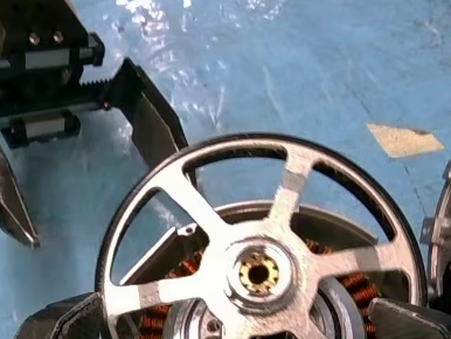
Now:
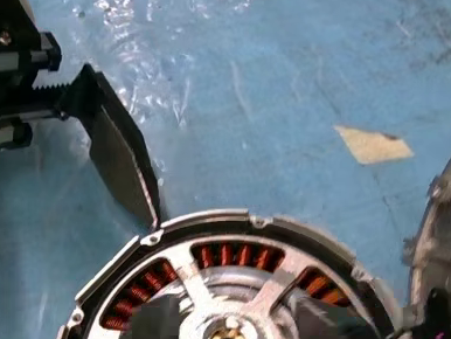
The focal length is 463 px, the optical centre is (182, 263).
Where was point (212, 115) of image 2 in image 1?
[246, 117]
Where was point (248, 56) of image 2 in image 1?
[279, 61]
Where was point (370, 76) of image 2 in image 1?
[400, 75]
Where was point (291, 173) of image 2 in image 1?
hidden
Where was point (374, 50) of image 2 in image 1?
[403, 50]
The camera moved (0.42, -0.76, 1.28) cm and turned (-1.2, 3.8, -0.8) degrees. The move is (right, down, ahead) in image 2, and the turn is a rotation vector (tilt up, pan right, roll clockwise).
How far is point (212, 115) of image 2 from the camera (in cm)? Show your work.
Same point in image 1: (246, 117)
Lens distortion: small
With the camera's turn undone = (246, 117) rotated by (1.2, -3.8, 0.8) degrees = (217, 108)
Parallax in y = 108 − 115 = -7 px, too small to triangulate
Depth ≈ 22.5 cm
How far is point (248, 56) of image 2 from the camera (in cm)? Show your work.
Same point in image 1: (279, 61)
Lens distortion: small
With the camera's turn undone = (279, 61) rotated by (1.2, -3.8, 0.8) degrees = (251, 53)
Parallax in x = 251 − 248 = 3 px, too small to triangulate
Depth ≈ 24.9 cm
